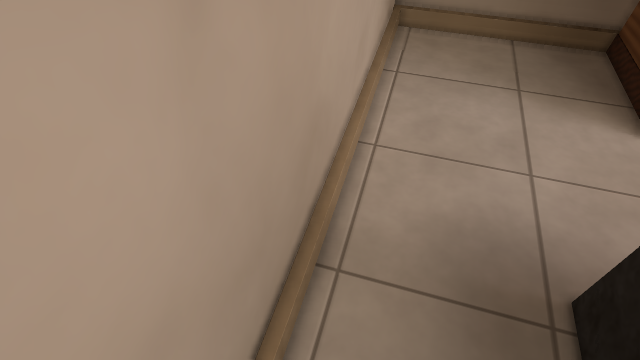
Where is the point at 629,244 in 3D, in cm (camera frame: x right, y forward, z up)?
(83.0, 95.5, -17.3)

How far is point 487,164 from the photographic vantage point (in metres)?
1.16

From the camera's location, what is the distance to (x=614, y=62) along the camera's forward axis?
157.9cm

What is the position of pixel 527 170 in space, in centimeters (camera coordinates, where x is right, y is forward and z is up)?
(66.7, 114.4, 3.1)

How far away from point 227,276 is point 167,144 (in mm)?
240

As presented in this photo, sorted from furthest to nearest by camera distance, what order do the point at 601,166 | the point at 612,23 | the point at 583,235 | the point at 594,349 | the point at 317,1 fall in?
the point at 612,23 → the point at 601,166 → the point at 583,235 → the point at 594,349 → the point at 317,1

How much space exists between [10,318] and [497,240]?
1010mm

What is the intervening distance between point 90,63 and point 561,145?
1405mm

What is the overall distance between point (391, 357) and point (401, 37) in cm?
150.9

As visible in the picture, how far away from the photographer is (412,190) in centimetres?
108.5

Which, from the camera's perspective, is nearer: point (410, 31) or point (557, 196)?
point (557, 196)

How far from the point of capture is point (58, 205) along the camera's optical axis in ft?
0.68

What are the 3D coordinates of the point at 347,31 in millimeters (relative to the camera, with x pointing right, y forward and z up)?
(67, 870, 363)

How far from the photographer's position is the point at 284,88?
0.53 meters

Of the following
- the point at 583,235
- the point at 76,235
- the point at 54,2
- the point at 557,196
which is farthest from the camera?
the point at 557,196

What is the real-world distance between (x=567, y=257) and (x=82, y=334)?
1.06 meters

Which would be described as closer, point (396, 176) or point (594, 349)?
point (594, 349)

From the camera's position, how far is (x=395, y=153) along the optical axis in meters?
1.20

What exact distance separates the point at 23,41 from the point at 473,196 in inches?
42.85

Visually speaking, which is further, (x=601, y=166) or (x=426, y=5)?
(x=426, y=5)

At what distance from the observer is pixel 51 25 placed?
0.18 m

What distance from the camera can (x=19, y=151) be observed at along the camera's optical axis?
0.18 m

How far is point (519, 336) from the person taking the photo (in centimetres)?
79.2
